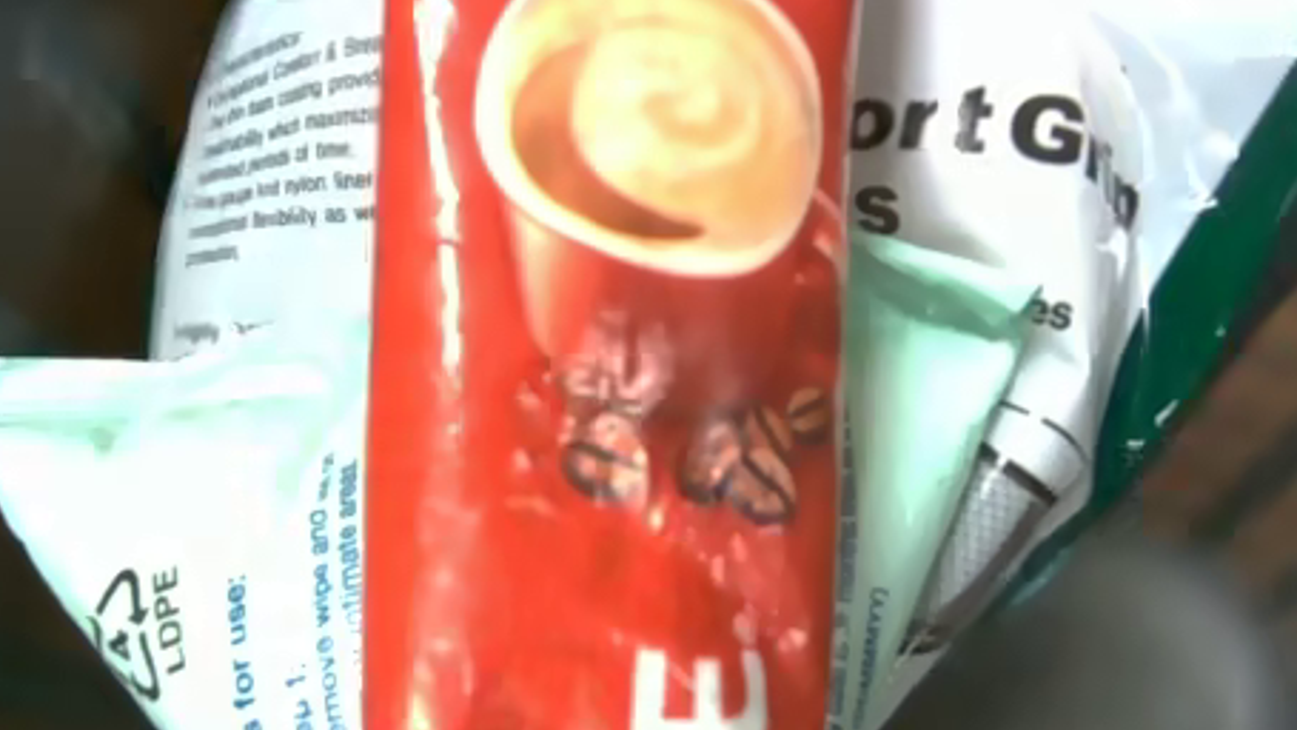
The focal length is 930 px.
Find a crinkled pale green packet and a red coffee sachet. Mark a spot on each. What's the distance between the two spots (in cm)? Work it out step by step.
Crinkled pale green packet: pixel (933, 315), depth ≈ 7.8 cm
Red coffee sachet: pixel (611, 246), depth ≈ 6.2 cm
Difference in the image plane ≈ 2.7 cm
Depth difference = 7.8 - 6.2 = 1.6 cm
Total distance = sqrt(difference in the image plane^2 + depth difference^2) = sqrt(2.7^2 + 1.6^2) = 3.1 cm
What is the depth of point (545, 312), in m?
0.062
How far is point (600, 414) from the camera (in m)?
0.063
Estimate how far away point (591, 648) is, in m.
0.062
